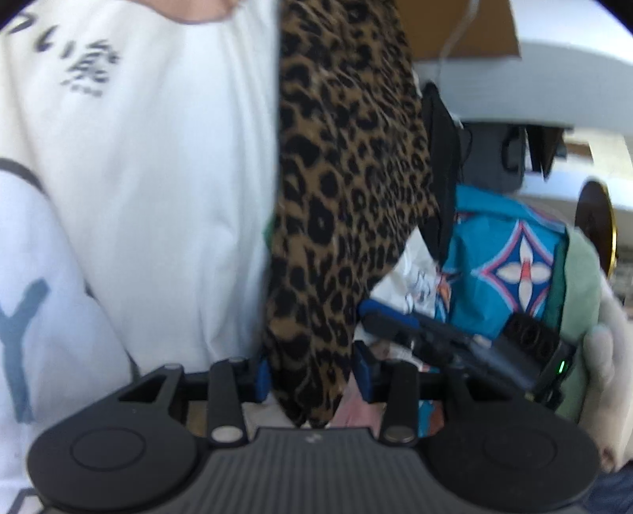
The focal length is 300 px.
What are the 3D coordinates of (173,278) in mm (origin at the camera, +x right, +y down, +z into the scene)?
(-57, 1, 107)

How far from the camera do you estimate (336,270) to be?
18.6 cm

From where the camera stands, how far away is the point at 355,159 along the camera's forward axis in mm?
211

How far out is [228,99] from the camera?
0.384ft

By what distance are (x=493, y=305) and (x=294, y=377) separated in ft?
1.720

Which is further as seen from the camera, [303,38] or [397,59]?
[397,59]

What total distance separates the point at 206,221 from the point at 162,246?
2.4 centimetres

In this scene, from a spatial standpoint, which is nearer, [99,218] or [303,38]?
[99,218]

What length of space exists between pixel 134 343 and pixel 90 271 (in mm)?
32

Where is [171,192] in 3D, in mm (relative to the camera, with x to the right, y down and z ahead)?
(-57, -33, 102)

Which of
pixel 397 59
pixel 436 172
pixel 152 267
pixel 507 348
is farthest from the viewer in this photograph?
pixel 436 172

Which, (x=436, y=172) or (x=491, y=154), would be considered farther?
(x=491, y=154)

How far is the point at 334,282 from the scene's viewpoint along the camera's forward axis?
186 millimetres

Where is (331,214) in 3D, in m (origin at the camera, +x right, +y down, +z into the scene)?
(0.010, -0.036, 0.169)

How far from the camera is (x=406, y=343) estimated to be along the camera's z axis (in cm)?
19.5

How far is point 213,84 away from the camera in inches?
4.23

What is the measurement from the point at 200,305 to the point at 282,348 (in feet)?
0.162

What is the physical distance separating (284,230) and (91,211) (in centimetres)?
9.6

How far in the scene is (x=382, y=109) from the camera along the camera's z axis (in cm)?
24.6

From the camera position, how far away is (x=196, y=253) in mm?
116

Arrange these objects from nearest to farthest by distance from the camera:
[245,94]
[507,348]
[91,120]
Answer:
[91,120] → [245,94] → [507,348]

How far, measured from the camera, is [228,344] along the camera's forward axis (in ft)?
0.435

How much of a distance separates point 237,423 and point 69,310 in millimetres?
68
